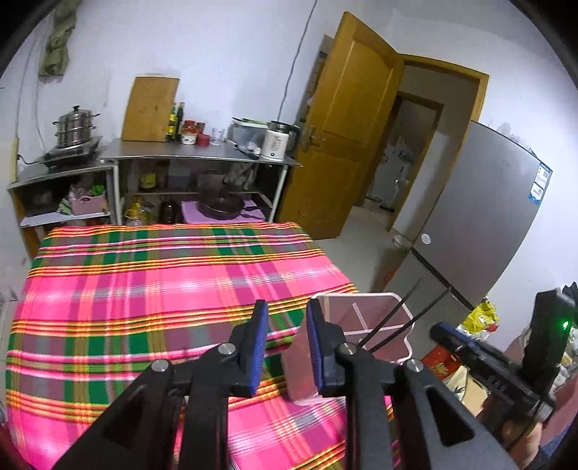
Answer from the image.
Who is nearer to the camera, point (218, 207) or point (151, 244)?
point (151, 244)
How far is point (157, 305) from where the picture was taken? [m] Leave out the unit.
0.318
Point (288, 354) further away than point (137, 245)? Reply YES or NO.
NO
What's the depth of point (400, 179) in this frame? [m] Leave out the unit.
3.528
